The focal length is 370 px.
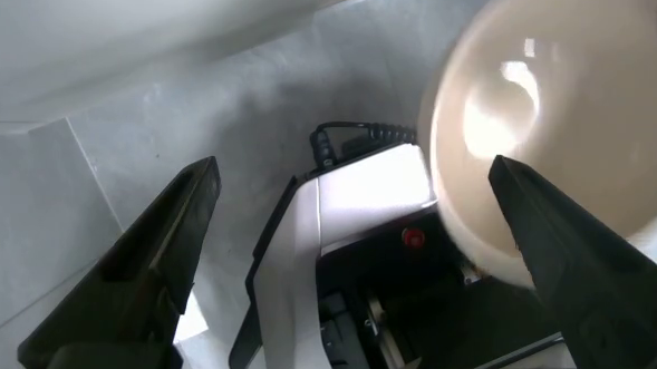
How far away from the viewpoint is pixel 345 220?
1.446 feet

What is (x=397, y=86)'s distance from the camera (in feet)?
2.11

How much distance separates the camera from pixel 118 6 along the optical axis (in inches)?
9.23

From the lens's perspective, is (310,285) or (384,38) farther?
(384,38)

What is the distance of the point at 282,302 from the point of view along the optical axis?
17.69 inches

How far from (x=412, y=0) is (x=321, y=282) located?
19.09 inches

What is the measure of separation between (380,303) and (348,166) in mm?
182

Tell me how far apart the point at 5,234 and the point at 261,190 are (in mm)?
358

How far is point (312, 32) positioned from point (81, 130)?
1.378 ft

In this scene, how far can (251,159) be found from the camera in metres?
0.65

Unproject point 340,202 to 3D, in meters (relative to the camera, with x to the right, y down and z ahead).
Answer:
(0.014, 0.021, 0.436)

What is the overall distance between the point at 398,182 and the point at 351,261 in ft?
0.37

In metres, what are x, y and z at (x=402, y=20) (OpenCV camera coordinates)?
(0.125, -0.279, 0.616)

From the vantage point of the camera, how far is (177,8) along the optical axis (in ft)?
0.92

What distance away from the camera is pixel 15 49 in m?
0.24

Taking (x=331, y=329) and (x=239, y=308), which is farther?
(x=239, y=308)

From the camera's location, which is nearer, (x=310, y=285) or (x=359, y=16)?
(x=310, y=285)

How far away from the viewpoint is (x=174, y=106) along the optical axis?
61.0 centimetres

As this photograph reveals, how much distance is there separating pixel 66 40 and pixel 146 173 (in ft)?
1.33

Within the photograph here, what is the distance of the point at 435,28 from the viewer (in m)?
0.62

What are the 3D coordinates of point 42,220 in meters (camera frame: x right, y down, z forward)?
(-0.380, 0.048, 0.478)
